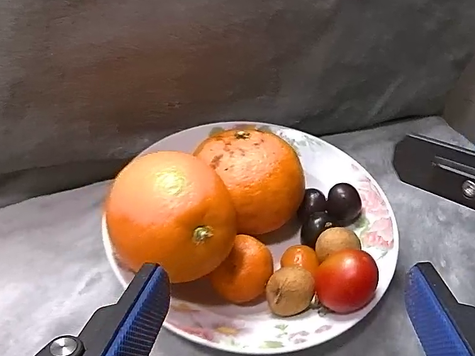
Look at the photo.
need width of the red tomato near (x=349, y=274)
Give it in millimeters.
31 millimeters
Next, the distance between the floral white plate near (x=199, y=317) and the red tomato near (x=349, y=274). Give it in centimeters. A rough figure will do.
8 centimeters
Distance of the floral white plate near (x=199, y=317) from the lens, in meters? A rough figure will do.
0.18 meters
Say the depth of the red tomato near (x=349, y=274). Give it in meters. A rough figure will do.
0.18 meters
